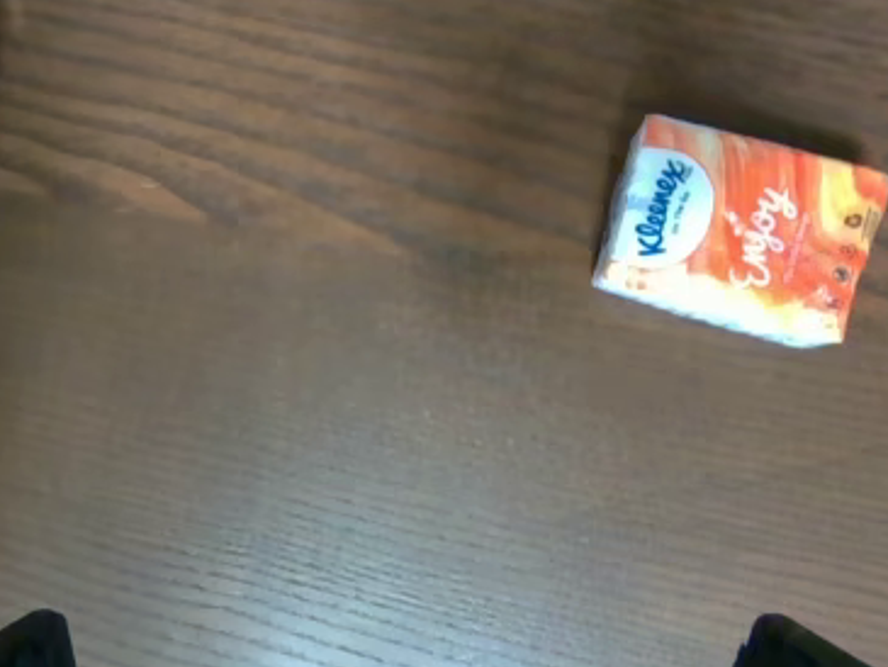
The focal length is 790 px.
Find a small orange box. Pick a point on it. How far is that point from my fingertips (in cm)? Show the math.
Where the fingertips would meet: at (391, 659), depth ~ 9.5 cm
Small orange box: at (743, 215), depth ~ 23.0 cm
Forward = object depth - fingertip depth = 23.0 - 9.5 = 13.5 cm
Right of the fingertips ~ 10.1 cm
Down from the fingertips ~ -8.2 cm
Distance = sqrt(forward**2 + right**2 + down**2) = sqrt(13.5**2 + 10.1**2 + (-8.2)**2) = 18.7 cm
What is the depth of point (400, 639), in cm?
27.3
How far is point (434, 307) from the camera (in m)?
0.27
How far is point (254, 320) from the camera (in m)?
0.28
